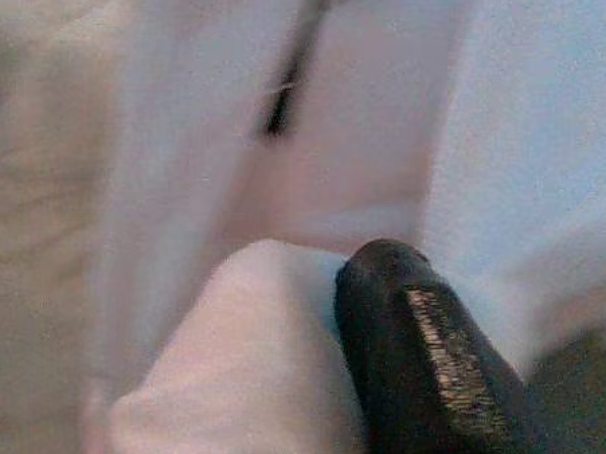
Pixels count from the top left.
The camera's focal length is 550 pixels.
Prompt: I'd like the distance from the camera to the surface at 316,364.
Response: 7.3cm

Prompt: Would the surface at 15,30 be farther from the viewpoint than the surface at 329,374?
Response: Yep

Prompt: What's the depth of the surface at 11,104 in this frame?
Response: 77.5cm

Prompt: Checking: how far is the surface at 298,382 from the surface at 374,280?
Response: 1.7cm

